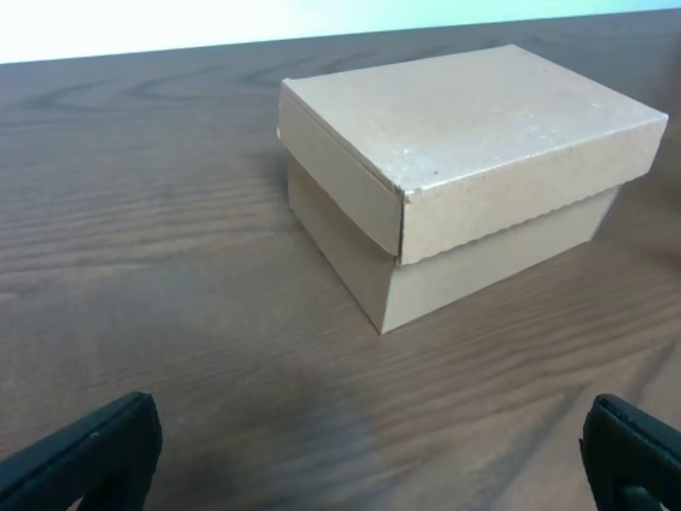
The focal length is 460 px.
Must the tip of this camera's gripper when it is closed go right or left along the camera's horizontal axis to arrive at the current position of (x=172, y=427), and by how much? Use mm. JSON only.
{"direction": "left", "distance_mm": 87}

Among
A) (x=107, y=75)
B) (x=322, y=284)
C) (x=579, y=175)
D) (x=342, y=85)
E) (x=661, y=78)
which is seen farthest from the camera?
(x=661, y=78)

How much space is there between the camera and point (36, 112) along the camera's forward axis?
434mm

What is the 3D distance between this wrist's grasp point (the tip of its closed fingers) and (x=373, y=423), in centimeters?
15.0

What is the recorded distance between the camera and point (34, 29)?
493 millimetres

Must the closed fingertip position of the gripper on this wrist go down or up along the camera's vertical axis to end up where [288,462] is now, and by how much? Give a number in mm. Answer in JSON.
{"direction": "down", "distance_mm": 64}

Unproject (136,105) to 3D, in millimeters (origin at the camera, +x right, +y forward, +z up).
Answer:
(-194, 452, 144)

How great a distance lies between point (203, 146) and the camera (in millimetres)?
406

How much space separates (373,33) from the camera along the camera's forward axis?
62.3cm

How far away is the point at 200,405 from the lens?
0.785ft

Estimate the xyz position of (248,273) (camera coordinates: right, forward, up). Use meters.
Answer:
(-0.059, 0.304, -0.012)

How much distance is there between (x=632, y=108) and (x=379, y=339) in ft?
0.685

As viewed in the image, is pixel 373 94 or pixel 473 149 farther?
pixel 373 94

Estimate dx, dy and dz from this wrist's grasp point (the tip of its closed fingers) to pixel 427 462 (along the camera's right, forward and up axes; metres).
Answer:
(0.038, 0.126, -0.067)

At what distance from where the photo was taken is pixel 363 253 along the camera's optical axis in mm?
258

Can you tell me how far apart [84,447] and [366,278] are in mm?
198

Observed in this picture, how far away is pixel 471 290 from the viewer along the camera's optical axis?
29.5 centimetres

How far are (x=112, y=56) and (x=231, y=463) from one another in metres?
0.490

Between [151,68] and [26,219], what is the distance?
24.9 centimetres

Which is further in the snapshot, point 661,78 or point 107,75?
point 661,78

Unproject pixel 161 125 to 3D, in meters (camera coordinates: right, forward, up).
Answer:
(-0.162, 0.427, 0.118)

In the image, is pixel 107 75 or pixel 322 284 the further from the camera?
pixel 107 75

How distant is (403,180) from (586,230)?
7.73 inches

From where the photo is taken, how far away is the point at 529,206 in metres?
0.243

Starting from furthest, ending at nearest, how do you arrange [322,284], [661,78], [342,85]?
[661,78], [322,284], [342,85]

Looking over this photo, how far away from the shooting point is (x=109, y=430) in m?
0.083

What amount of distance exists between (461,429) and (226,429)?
0.119 m
